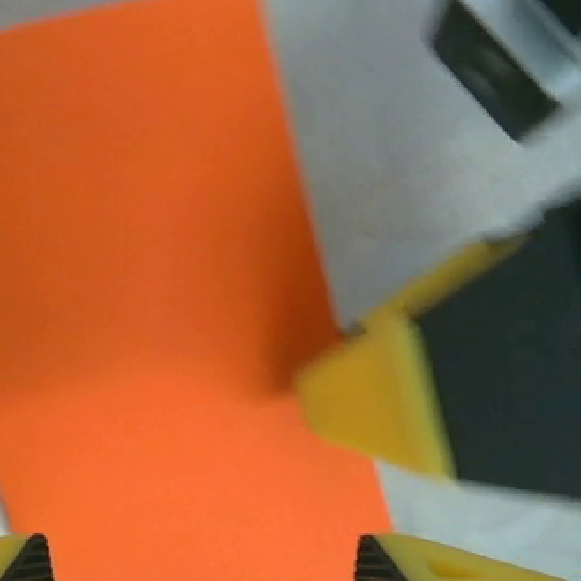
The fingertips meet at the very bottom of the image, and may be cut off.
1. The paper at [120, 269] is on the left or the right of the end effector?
left
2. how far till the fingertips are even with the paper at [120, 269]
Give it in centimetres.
8.6
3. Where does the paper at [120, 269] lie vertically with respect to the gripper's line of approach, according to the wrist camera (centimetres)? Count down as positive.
-0.8
